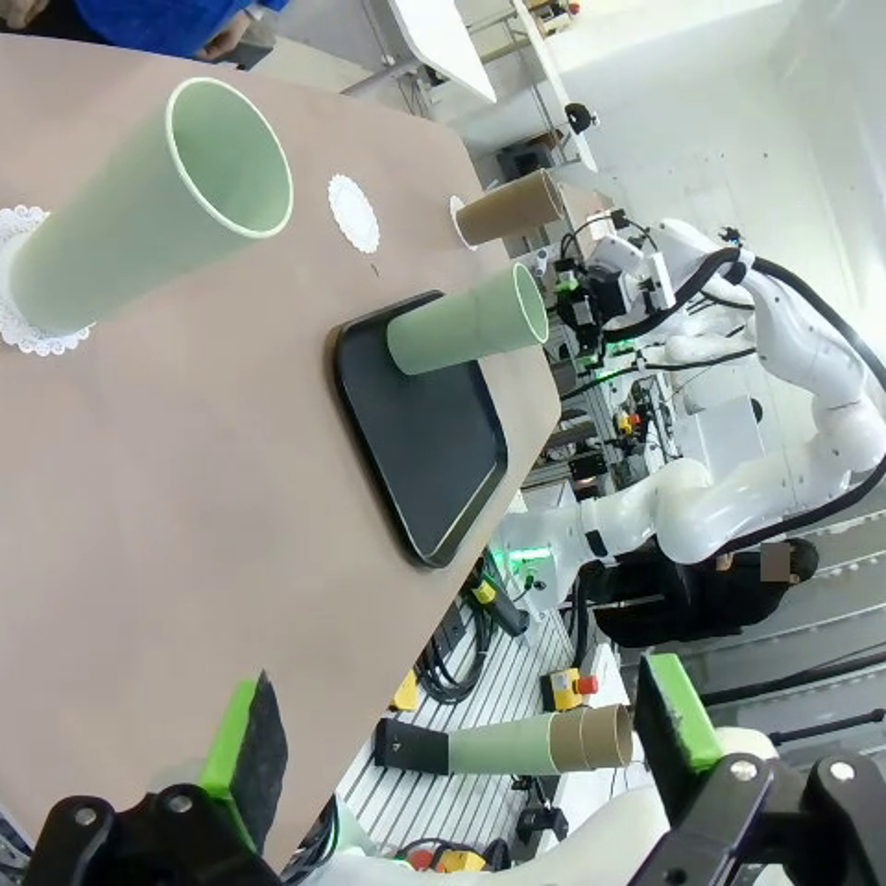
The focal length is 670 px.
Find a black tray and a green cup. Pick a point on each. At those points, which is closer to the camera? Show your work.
Black tray: at (429, 432), depth ≈ 77.8 cm
Green cup: at (499, 314), depth ≈ 65.6 cm
Compare the depths: 65.6 < 77.8
Answer: green cup
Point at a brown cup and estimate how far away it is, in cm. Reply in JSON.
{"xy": [523, 203], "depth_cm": 99.1}
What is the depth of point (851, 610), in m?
3.559
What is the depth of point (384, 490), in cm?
63.6
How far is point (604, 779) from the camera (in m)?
1.305
